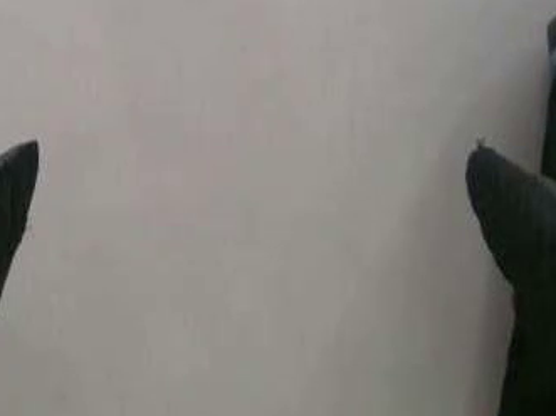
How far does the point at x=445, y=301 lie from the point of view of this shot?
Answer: Roughly 45.0 cm.
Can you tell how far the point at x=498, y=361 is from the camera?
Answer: 46.2 cm from the camera.
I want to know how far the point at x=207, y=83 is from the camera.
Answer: The point at x=207, y=83 sits about 41.2 cm away.
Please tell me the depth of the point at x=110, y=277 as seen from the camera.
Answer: Approximately 43.7 cm.
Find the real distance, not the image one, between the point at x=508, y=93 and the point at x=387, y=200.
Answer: Around 10.5 cm, point to point.
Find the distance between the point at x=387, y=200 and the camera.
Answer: Around 43.3 cm.
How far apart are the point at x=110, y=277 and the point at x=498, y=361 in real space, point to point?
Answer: Just about 31.4 cm.
